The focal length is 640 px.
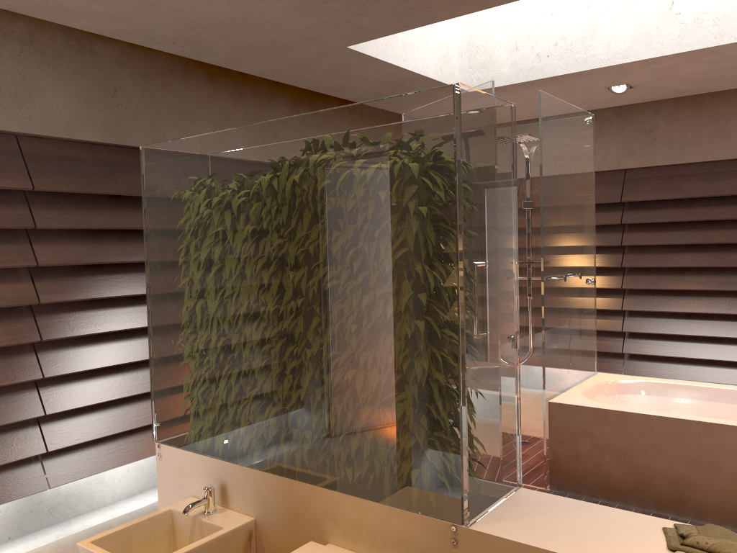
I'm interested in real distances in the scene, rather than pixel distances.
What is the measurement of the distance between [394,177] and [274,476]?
1109 mm

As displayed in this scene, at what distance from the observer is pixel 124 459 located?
3592 mm

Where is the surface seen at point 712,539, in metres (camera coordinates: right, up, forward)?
(0.83, -0.64, 1.54)

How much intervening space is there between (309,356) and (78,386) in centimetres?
195

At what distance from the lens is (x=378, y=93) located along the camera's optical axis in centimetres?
470

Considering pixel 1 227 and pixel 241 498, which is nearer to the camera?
pixel 241 498

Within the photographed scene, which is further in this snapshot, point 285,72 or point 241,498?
point 285,72

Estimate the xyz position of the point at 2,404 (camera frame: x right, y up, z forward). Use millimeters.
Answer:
(-1781, -622, 3105)

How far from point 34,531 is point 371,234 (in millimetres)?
2726

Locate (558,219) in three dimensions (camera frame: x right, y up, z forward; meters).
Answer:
(1.09, 0.32, 3.67)

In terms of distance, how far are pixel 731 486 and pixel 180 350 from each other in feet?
8.51

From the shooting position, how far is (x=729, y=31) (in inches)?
146

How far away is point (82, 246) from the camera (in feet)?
11.2

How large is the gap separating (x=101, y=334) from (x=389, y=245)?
2.35 meters

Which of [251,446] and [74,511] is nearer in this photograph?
[251,446]

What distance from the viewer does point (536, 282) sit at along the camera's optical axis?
4457mm

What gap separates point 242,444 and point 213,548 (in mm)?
348

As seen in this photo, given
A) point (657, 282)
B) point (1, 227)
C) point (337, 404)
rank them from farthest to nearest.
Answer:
point (657, 282)
point (1, 227)
point (337, 404)

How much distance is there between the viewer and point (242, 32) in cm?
328

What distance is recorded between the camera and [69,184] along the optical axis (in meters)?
3.33

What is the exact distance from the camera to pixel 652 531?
1.69 m

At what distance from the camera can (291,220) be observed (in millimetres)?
2075

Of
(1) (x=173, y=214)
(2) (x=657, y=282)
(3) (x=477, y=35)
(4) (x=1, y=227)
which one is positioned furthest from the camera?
(2) (x=657, y=282)
